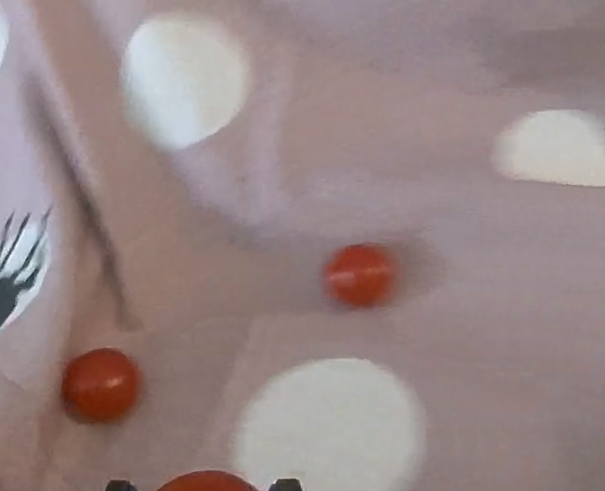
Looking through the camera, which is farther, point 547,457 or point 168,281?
point 168,281

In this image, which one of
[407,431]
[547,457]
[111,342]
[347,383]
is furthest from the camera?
[111,342]

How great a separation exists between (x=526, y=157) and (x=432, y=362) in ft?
0.395

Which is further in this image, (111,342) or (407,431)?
(111,342)

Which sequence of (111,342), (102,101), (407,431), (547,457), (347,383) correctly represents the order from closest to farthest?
(547,457) < (407,431) < (347,383) < (111,342) < (102,101)

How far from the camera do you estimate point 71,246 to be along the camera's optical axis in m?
0.237

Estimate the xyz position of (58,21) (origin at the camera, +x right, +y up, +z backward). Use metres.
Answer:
(-0.124, 0.129, -0.265)

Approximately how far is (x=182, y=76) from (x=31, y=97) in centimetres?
9.0

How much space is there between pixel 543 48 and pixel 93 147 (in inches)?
9.00

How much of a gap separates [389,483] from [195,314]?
0.393 feet

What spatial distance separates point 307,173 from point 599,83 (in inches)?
6.28

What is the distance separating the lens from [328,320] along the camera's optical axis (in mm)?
237

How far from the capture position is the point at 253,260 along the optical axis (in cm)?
25.9

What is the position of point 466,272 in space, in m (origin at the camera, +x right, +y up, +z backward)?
(0.070, -0.010, -0.232)

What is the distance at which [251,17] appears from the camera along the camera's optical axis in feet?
0.900

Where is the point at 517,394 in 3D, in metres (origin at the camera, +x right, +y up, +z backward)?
(0.081, -0.051, -0.190)

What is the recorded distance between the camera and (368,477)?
180 millimetres

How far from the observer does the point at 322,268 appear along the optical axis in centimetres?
24.9

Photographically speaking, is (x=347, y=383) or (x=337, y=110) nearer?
(x=347, y=383)

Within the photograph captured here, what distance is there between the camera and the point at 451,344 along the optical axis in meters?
0.214

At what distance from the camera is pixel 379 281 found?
0.754 ft

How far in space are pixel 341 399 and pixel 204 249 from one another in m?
0.102

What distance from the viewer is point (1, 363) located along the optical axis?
19.9cm
